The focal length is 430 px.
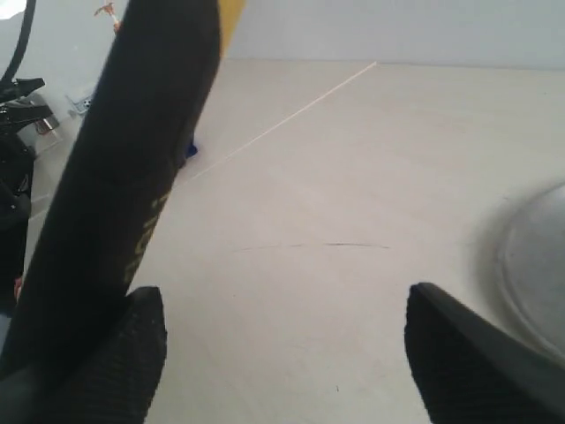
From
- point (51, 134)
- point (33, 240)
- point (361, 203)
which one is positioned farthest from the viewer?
point (51, 134)

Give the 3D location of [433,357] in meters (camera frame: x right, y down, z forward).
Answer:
(0.035, 0.038, 0.102)

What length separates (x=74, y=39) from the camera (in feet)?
5.403

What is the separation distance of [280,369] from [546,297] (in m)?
0.192

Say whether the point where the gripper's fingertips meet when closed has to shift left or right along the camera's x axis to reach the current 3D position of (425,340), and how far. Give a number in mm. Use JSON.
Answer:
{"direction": "right", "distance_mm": 33}

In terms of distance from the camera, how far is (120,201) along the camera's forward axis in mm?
81

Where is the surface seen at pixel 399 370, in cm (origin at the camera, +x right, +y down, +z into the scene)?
(7.9, 11.9, 29.5)

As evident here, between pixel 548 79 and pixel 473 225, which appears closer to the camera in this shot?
pixel 473 225

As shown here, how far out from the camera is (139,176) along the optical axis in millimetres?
81

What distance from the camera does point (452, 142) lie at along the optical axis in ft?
1.641

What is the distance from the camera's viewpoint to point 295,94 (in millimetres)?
865

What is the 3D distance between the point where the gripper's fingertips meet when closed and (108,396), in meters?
0.050

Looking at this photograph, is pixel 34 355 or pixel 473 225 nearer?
pixel 34 355

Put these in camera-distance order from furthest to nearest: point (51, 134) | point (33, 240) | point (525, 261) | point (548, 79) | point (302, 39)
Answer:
point (51, 134) → point (302, 39) → point (33, 240) → point (548, 79) → point (525, 261)

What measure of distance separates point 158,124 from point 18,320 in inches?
1.82

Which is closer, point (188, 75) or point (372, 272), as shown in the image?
point (188, 75)

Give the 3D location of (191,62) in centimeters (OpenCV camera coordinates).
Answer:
(-1.6, -2.3, 7.7)

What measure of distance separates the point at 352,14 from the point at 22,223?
30.29 inches

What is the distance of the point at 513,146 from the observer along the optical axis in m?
0.451

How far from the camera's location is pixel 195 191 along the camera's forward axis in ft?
2.205

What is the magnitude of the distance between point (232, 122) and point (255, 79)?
0.241 metres

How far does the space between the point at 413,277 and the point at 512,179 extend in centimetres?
14.5

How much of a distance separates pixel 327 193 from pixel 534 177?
210 mm

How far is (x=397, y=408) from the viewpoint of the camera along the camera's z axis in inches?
10.78

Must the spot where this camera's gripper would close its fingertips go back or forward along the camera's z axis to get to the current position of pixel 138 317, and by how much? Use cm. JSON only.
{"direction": "back", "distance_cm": 2.1}

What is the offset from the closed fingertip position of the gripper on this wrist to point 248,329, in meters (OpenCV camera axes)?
(-0.030, 0.085, 0.261)

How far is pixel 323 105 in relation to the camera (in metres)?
0.754
